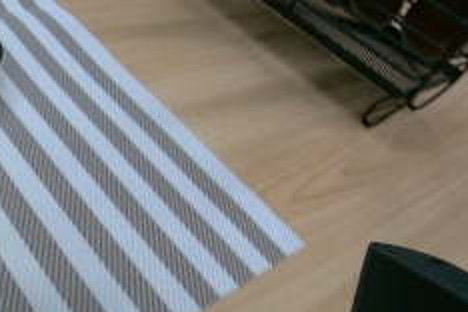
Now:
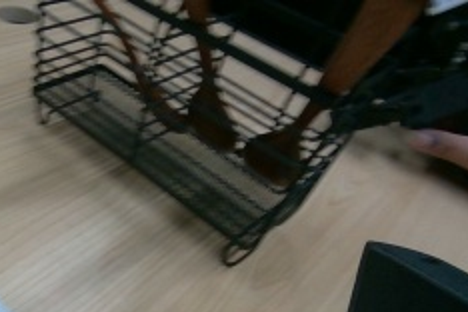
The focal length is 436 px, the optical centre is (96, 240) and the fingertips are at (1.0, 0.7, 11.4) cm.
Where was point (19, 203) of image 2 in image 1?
[169, 37]
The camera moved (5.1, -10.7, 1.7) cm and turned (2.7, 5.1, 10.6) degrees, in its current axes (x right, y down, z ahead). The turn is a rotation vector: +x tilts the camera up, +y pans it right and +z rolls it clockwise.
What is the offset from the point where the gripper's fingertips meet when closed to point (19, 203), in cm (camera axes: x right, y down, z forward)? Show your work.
Match in image 1: (169, 37)
Lens distortion: small
Without the rotation = (169, 37) rotated by (-2.7, -5.1, -10.6) degrees = (93, 57)
Parallax in y = 57 − 203 = -146 px
Pixels from centre = 57 − 240 = -183 px
Depth = (focal length × move down − pixels from centre × move ahead) / parallax = (436 × (-10.7) − (-183) × 1.7) / (-146) = (-4665.2 − (-311.1)) / (-146) = -4354.1 / (-146) = 29.8 cm
Right of the camera = (x − centre x) × depth / focal length = (19 − 96) × 29.8 / 436 = -5.3 cm
Down from the camera = (y − centre y) × depth / focal length = (203 − 240) × 29.8 / 436 = -2.5 cm
From the fingertips = (right, down, depth) − fingertips = (-5.3, -2.5, 29.8) − (1.0, 0.7, 11.4) = (-6.3, -3.2, 18.4) cm
Would the fingertips close on that exact spot? no
